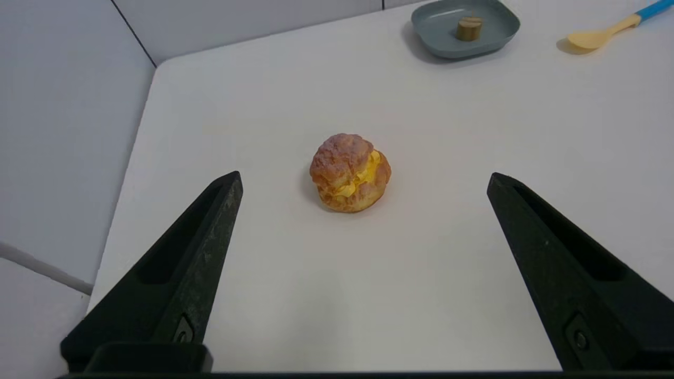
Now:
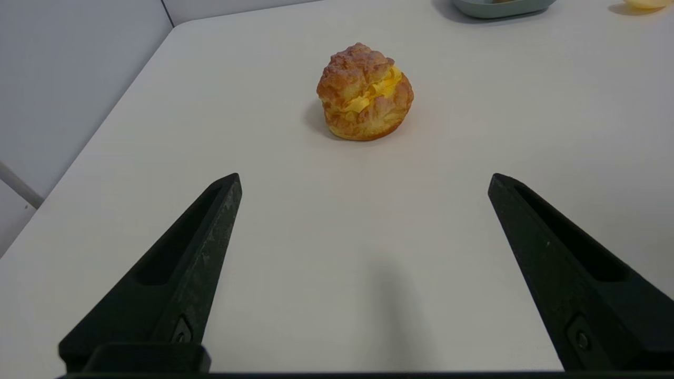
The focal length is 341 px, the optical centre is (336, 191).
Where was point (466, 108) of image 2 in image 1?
[435, 173]
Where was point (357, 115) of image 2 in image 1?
[346, 198]
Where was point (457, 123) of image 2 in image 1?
[428, 190]
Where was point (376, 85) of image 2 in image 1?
[359, 174]
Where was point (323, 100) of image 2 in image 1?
[316, 184]
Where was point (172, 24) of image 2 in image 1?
[154, 64]
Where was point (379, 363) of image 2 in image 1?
out of view
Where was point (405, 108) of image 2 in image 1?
[385, 185]
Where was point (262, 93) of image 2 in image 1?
[258, 158]
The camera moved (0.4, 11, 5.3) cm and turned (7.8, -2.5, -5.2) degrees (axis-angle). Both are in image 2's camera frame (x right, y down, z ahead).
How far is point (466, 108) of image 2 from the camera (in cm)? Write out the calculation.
Match in image 1: (435, 173)
Lens distortion: small
Corrected for the turn = (435, 173) rotated by (-7.8, 2.5, 5.2) degrees = (451, 229)
Parallax in y = 229 - 108 = 121 px
Pixels from centre = 229 - 191 = 38 px
Depth = (focal length * move down - pixels from centre * move ahead) / parallax = (341 * 11 - 38 * 5.3) / 121 = (3751 - 201.4) / 121 = 3549.6 / 121 = 29.3 cm
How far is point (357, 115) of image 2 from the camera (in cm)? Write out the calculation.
Match in image 1: (346, 198)
Lens distortion: small
Corrected for the turn = (346, 198) rotated by (-7.8, 2.5, 5.2) degrees = (358, 246)
Parallax in y = 246 - 115 = 131 px
Pixels from centre = 246 - 191 = 55 px
Depth = (focal length * move down - pixels from centre * move ahead) / parallax = (341 * 11 - 55 * 5.3) / 131 = (3751 - 291.5) / 131 = 3459.5 / 131 = 26.4 cm
